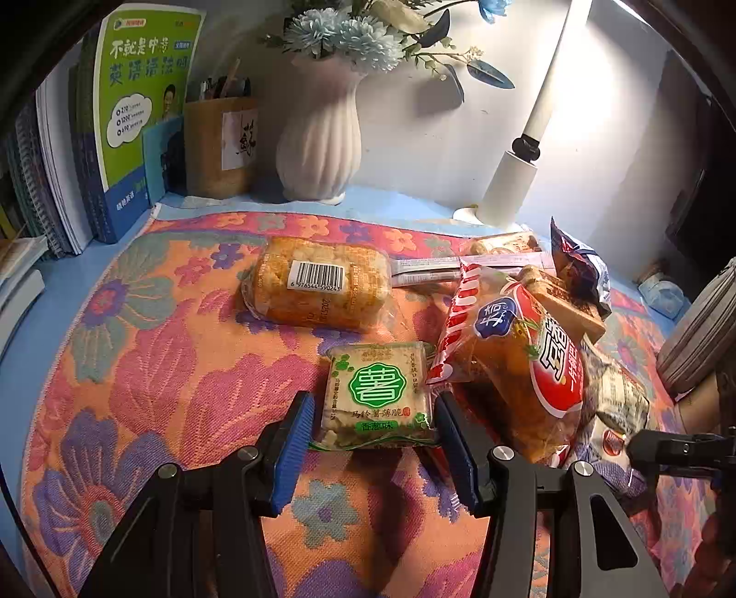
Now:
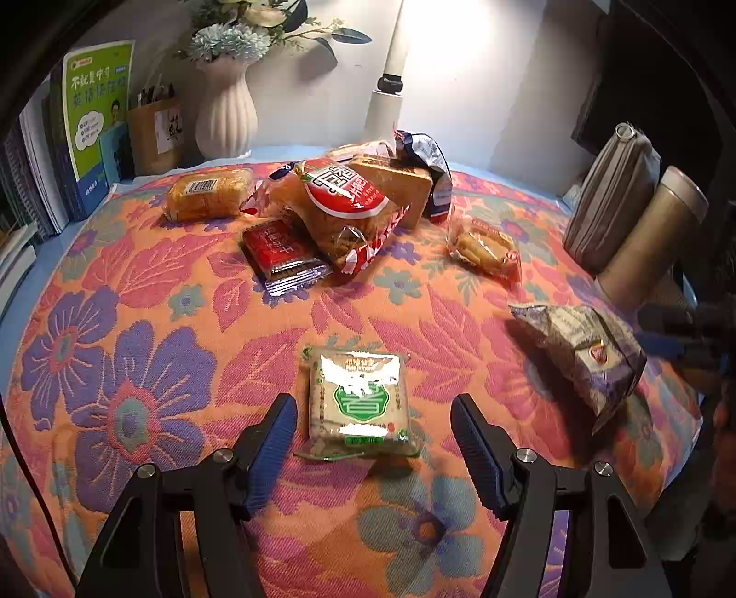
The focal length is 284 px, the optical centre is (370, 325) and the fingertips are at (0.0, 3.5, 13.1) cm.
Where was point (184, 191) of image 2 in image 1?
[287, 278]
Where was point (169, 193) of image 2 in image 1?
[255, 265]
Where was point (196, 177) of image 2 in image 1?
[302, 249]
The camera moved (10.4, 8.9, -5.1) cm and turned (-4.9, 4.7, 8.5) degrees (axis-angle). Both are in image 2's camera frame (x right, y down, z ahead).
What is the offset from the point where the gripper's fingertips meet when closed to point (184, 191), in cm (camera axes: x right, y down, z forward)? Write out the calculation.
In image 1: (287, 278)
Lens distortion: too large to triangulate
Depth: about 19.0 cm
Right of the camera: about -16.4 cm
Down from the camera: about -11.9 cm
From the fingertips = (right, down, depth) - fingertips = (-16.4, -11.9, 19.0) - (0.0, 3.5, 13.1) = (-16.4, -15.4, 5.9) cm
Would the fingertips close on that exact spot? no
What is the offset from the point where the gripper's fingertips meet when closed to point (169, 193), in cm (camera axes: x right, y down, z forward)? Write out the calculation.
In image 1: (255, 265)
Lens distortion: too large to triangulate
Depth: about 18.8 cm
Right of the camera: about -18.2 cm
Down from the camera: about -12.0 cm
From the fingertips = (right, down, depth) - fingertips = (-18.2, -12.0, 18.8) - (0.0, 3.5, 13.1) = (-18.2, -15.5, 5.7) cm
Would the fingertips close on that exact spot? no
